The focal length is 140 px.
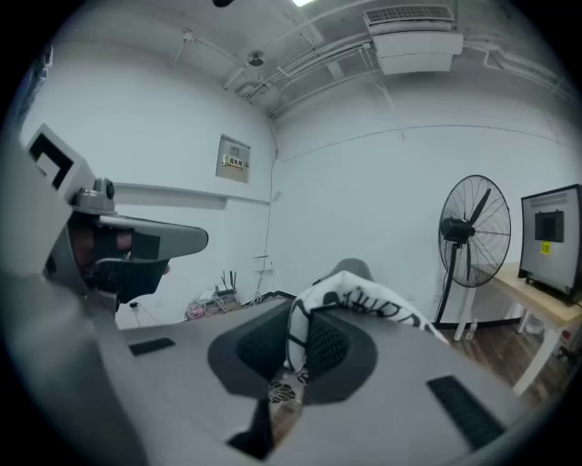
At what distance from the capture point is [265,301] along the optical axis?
198.0 cm

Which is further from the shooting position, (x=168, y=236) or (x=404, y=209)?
(x=404, y=209)

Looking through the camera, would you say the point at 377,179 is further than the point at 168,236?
Yes

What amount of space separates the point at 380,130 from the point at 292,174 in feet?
4.456

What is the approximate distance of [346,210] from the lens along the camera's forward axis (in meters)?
1.590

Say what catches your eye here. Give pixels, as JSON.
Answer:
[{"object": "cushion", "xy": [373, 299]}]

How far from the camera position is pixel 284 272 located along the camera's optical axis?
214.7 cm

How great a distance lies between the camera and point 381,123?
1.262m

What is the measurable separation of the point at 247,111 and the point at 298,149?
1055mm

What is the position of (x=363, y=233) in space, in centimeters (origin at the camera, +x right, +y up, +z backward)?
(77.2, -2.4, -147.3)

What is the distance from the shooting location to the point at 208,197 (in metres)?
1.503

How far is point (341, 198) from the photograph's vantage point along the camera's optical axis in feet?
5.300

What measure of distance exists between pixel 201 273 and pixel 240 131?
1985 mm

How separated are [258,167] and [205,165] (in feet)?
2.604

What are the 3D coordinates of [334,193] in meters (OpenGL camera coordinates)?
(0.491, 0.480, -1.671)

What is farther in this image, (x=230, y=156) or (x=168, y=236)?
(x=230, y=156)

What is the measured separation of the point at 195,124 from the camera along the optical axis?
1168 mm

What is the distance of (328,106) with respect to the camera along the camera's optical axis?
1640 mm
